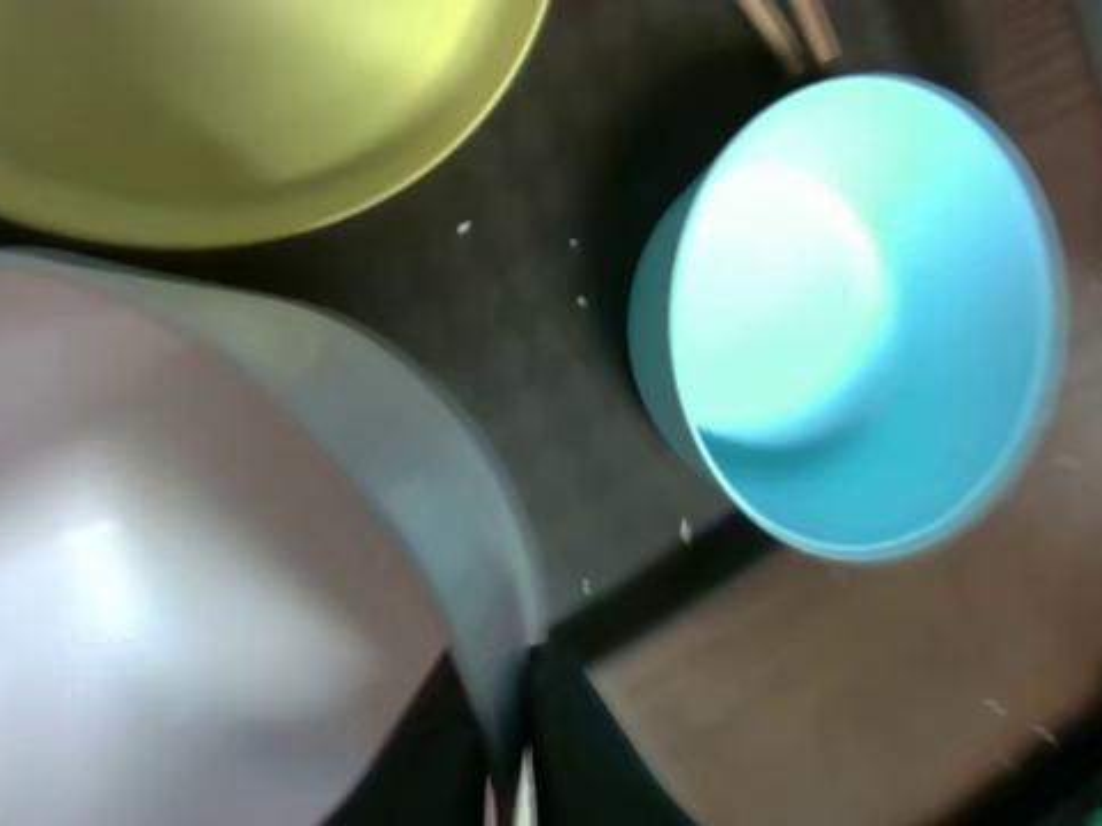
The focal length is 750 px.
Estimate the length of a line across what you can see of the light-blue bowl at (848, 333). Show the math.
Actual span: about 11.4 cm
Edge pixels: (708, 173), (1025, 458)
Span in pixels = sqrt((1025 - 708)^2 + (458 - 173)^2) = 426 px
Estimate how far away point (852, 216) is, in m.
0.23
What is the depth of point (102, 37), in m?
0.17
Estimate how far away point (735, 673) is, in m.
0.23
